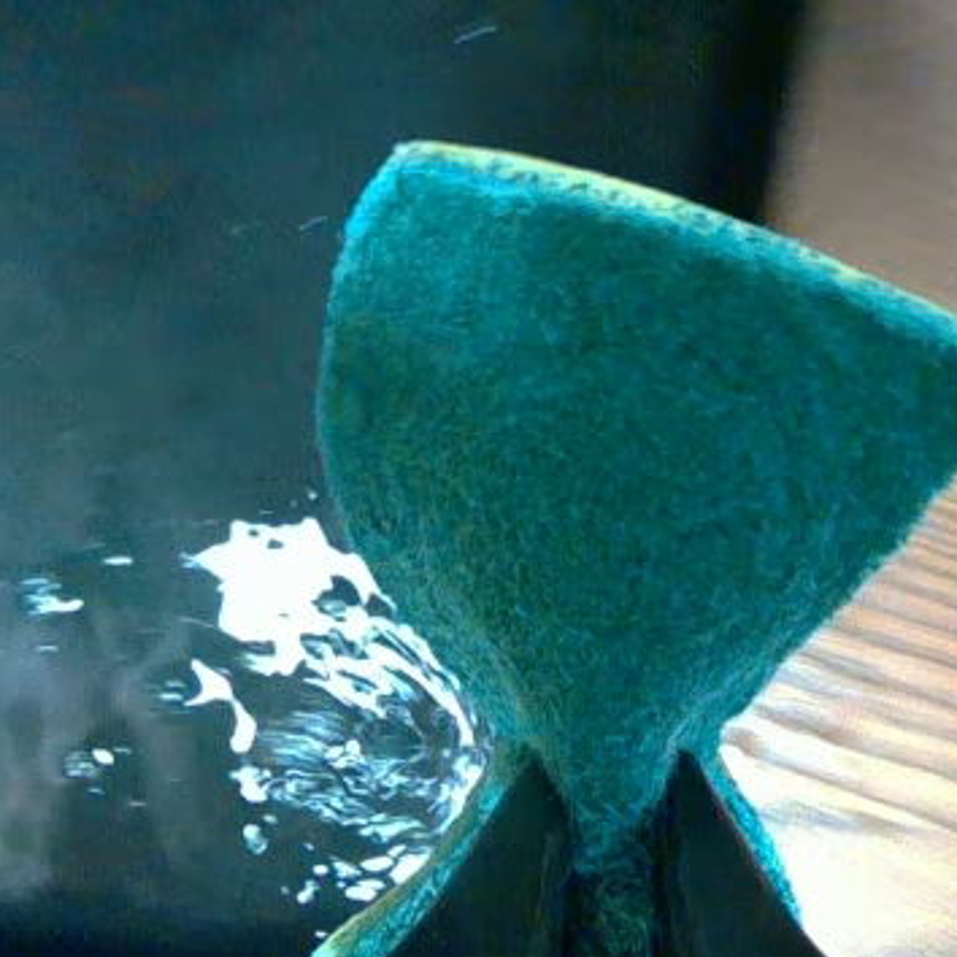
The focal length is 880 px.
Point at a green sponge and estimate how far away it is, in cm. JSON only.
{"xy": [652, 420], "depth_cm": 8.0}
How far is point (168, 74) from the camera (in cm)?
15.3
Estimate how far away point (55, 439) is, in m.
0.165
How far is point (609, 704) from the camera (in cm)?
8.0
